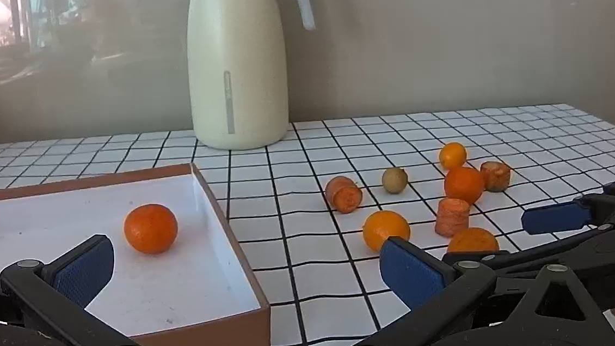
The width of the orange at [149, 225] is 4.2 cm.
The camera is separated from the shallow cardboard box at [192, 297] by 26.1 cm.
